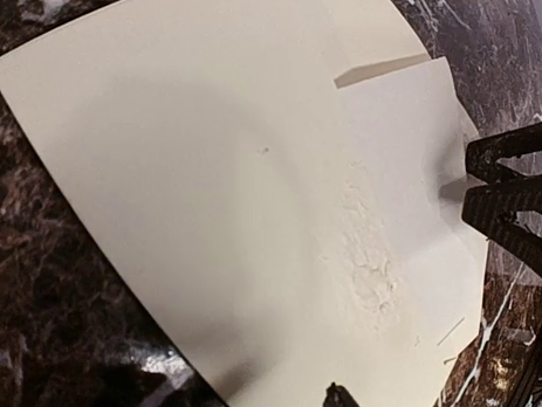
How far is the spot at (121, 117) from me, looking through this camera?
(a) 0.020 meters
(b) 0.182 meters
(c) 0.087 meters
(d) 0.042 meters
(c)
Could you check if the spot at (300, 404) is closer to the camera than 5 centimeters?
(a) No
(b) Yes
(a)
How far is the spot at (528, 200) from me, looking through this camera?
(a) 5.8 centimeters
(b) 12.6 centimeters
(b)
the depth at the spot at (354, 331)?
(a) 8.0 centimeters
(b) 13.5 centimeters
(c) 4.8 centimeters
(b)
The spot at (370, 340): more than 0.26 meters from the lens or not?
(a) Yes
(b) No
(b)
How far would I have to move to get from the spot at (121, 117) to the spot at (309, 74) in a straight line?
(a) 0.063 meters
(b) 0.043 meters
(a)
